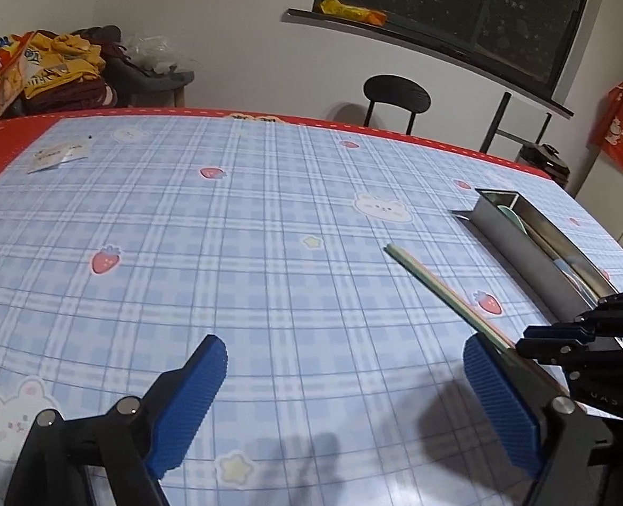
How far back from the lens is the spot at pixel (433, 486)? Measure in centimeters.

13.6 cm

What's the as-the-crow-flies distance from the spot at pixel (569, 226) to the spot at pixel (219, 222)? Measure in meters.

0.549 m

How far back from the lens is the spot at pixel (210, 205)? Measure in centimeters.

29.3 cm

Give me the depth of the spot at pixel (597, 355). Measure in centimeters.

13.4 cm

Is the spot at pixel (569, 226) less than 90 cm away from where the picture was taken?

yes

